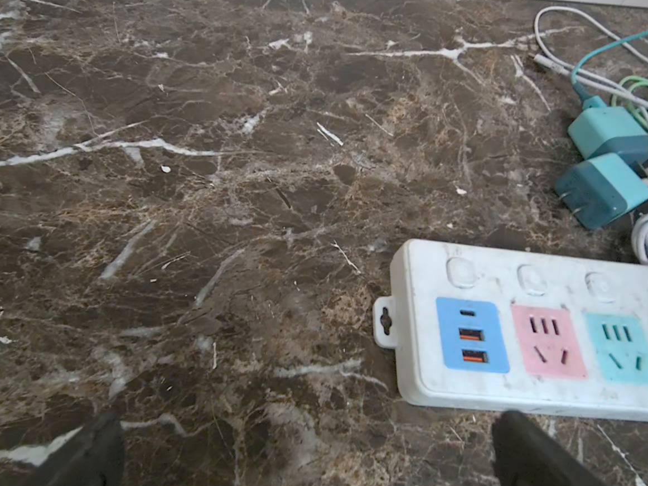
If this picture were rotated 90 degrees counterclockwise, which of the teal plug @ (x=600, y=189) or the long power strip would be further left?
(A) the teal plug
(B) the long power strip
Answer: (A) the teal plug
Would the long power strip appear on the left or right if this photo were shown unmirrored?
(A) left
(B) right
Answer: (B) right
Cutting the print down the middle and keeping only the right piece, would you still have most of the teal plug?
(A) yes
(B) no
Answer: (A) yes
